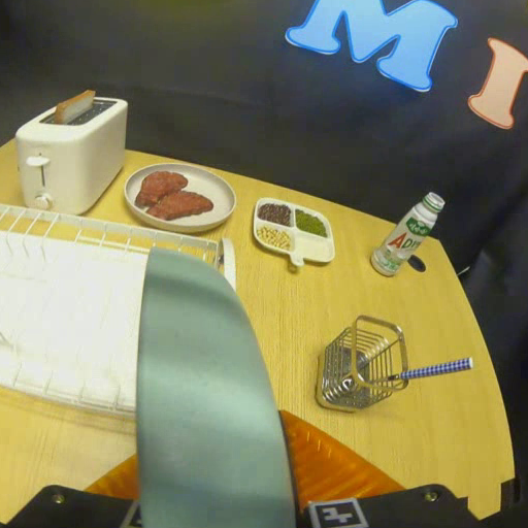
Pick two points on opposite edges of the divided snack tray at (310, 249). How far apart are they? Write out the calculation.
True span ~ 15.8 cm
Edges: (253, 223), (335, 245)
Apparent span = sqrt((335 - 253)**2 + (245 - 223)**2) = 85 px
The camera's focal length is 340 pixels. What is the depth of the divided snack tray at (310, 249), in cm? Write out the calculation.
Depth = focal length * true span / apparent span = 340 * 15.8 / 85 = 63.2 cm
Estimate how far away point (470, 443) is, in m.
0.381
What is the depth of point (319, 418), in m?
0.367
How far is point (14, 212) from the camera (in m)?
0.363
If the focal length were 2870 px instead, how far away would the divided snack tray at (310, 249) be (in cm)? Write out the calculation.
Depth = focal length * true span / apparent span = 2870 * 15.8 / 85 = 533.5 cm
